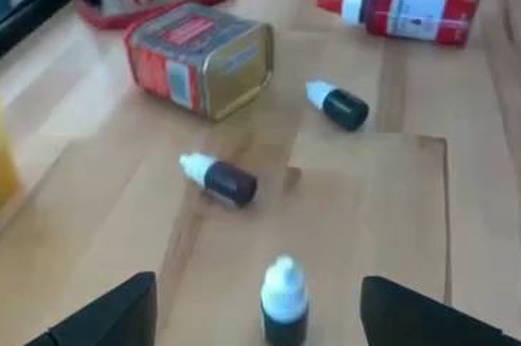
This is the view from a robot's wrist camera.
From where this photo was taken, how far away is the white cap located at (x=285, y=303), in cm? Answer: 17 cm.
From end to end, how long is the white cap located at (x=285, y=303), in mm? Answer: 25 mm.
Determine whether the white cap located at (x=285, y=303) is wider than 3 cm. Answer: No.
